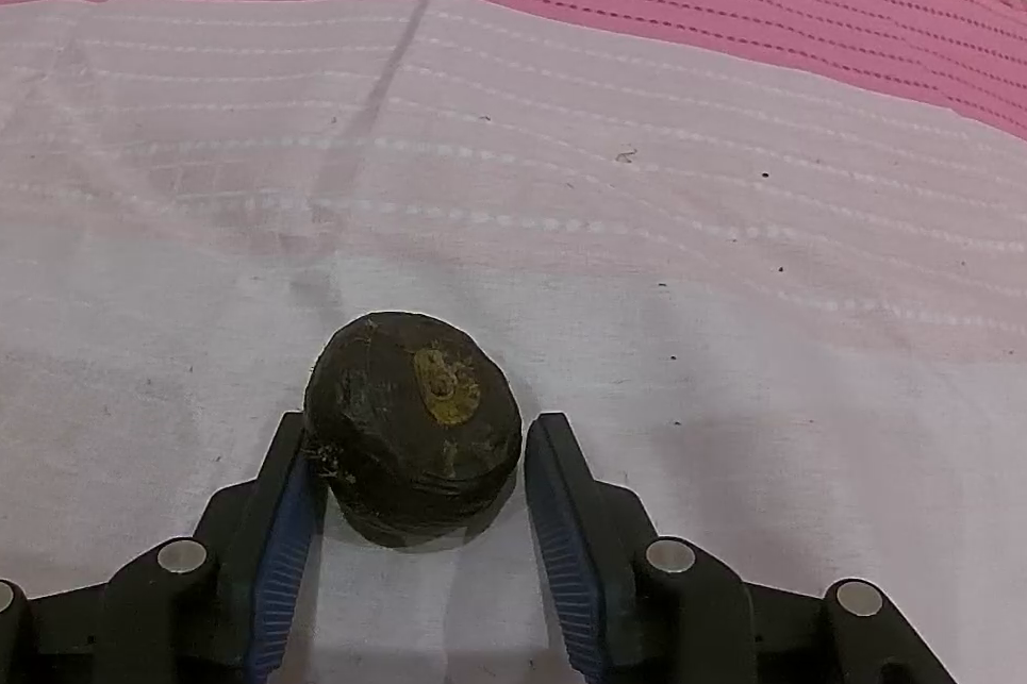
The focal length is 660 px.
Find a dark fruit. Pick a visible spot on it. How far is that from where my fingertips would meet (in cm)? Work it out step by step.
Where the fingertips would meet: at (422, 444), depth ≈ 12.9 cm
Dark fruit: at (412, 429), depth ≈ 10.1 cm
Forward = object depth - fingertip depth = 10.1 - 12.9 = -2.8 cm
Right of the fingertips ≈ -0.2 cm
Down from the fingertips ≈ -1.0 cm
Distance = √(forward² + right² + down²) = √((-2.8)² + (-0.2)² + (-1.0)²) = 3.0 cm
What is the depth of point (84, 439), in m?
0.126
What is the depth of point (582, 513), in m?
0.088
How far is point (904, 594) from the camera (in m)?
0.097
